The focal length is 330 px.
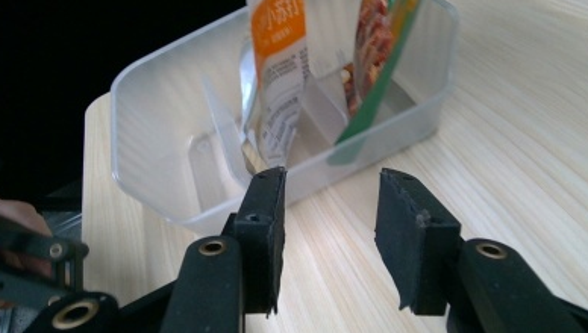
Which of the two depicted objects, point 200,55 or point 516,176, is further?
point 200,55

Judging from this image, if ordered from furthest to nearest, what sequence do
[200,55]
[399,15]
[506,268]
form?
[200,55], [399,15], [506,268]

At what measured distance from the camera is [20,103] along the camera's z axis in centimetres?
85.0

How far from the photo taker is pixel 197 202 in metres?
0.292

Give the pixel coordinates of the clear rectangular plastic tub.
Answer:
[161,117]

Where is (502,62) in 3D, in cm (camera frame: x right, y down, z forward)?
(18.4, -9.2, 28.7)

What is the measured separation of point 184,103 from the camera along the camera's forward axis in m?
0.306

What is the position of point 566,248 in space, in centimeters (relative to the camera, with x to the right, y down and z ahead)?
(16.3, 5.0, 19.3)

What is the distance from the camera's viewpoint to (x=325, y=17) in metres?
0.300

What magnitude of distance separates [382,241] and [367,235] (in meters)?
0.139

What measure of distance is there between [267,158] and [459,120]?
6.35 inches

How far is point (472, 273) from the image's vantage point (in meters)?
0.062

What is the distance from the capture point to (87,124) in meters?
0.410

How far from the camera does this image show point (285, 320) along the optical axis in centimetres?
21.6

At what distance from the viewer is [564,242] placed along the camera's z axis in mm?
195

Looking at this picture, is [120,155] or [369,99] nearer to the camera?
[369,99]

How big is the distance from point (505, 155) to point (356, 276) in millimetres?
141

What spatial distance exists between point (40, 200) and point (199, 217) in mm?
1199
